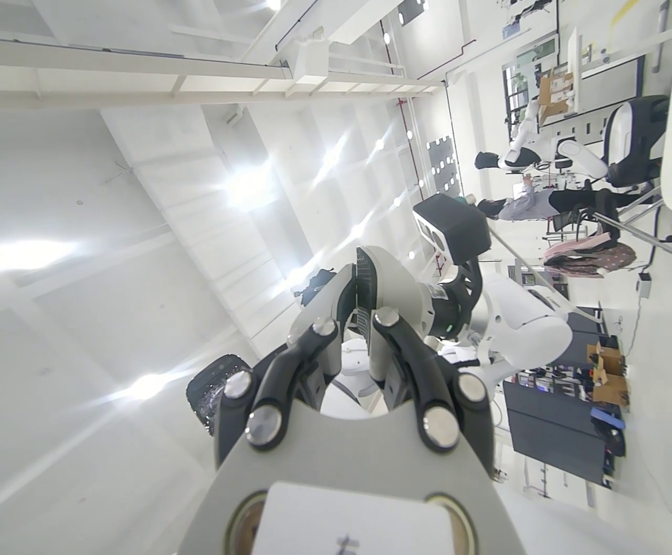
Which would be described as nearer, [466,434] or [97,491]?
[466,434]

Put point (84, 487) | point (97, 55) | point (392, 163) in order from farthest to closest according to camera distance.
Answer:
point (392, 163), point (84, 487), point (97, 55)

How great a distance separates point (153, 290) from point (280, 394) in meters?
3.44

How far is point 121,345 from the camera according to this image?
2.40m

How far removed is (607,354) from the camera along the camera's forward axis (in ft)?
10.04

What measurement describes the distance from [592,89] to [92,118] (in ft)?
16.38

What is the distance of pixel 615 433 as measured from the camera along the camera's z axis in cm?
238.4

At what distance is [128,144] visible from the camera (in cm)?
226.5

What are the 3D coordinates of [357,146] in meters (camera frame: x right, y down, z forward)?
(0.026, -2.659, 5.479)

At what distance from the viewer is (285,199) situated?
3.84 meters

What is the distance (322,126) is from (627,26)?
409.4 cm

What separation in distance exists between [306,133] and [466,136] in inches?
174.16

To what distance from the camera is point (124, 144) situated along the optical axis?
88.30 inches

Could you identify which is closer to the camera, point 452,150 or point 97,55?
point 97,55

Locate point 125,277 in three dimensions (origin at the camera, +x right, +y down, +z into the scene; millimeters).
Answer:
(-2439, 186, 2472)

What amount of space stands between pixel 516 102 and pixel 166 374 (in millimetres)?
7422

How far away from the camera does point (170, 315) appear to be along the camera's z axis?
276.0 centimetres

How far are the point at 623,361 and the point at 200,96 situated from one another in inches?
233.71

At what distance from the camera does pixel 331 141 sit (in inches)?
188.47

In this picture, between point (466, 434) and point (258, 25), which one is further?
point (258, 25)

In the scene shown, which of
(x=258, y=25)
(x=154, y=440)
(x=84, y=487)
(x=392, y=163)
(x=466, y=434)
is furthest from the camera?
(x=392, y=163)

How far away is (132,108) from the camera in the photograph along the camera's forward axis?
86.59 inches

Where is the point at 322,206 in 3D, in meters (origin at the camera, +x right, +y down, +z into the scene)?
(-0.657, -1.042, 4.590)
